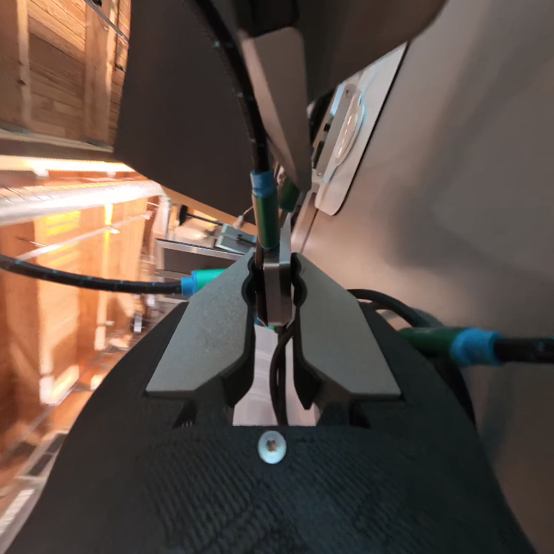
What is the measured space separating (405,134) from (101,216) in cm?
463.9

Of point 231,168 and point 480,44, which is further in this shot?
point 231,168

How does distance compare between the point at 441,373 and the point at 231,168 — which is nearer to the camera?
the point at 441,373

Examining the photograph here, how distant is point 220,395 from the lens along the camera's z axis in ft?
0.213

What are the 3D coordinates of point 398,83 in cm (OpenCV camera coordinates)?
(13.5, -21.4, 27.1)

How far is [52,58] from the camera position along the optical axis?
266.7cm

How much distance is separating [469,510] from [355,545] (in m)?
0.021

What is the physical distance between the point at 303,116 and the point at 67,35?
451.9 cm

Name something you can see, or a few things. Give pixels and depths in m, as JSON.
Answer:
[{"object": "small grey HDMI switch", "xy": [278, 288], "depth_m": 0.115}, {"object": "green-ended HDMI plug", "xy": [267, 219], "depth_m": 0.105}]

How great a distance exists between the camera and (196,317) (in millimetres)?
86

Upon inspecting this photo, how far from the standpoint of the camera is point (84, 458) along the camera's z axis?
5.1 centimetres

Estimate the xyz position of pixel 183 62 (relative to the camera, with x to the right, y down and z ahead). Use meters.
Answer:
(-0.128, -0.293, 0.331)

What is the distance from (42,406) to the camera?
3.670 metres

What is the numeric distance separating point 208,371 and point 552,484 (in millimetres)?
114

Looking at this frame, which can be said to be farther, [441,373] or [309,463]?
[441,373]

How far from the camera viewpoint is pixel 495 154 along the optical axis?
0.130 m

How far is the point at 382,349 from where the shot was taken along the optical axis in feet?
0.249

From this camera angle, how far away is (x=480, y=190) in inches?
5.23
